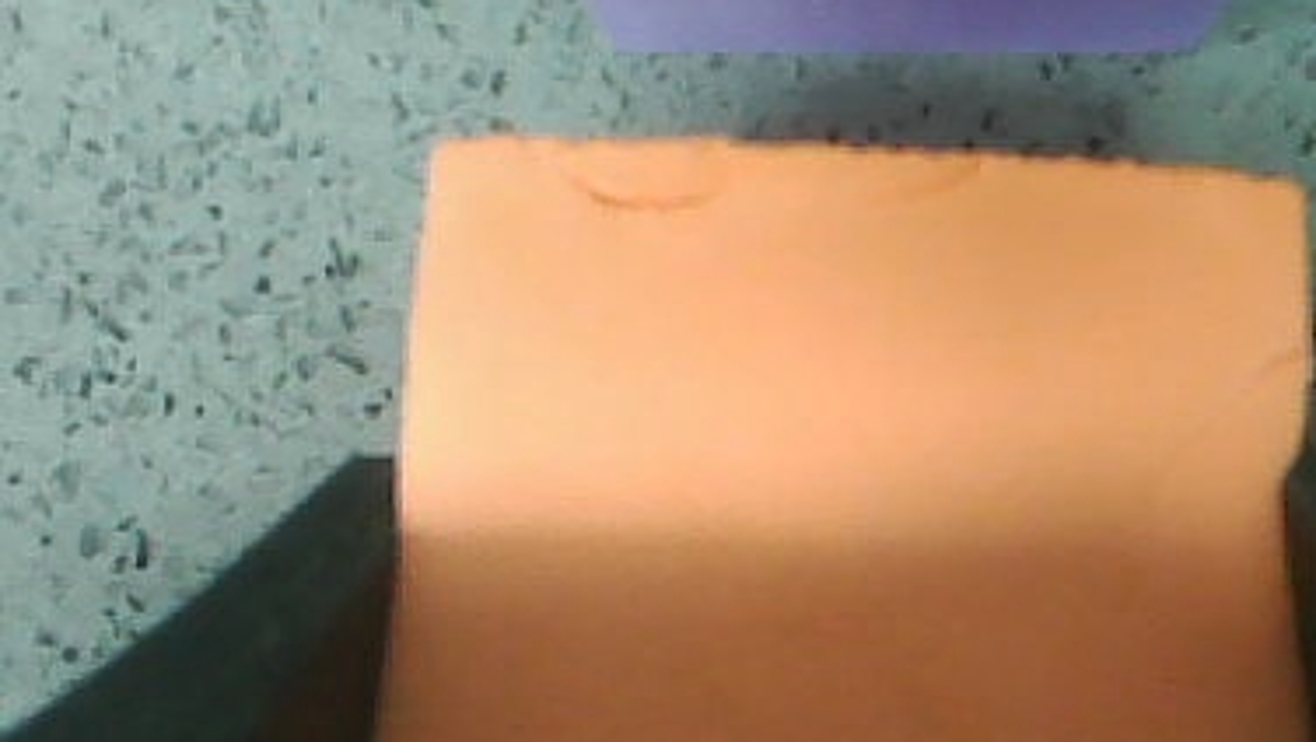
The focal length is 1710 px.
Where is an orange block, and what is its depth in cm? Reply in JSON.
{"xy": [845, 705], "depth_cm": 10.5}
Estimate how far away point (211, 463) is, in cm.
17.5
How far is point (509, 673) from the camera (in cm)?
10.4
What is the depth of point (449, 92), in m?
0.182
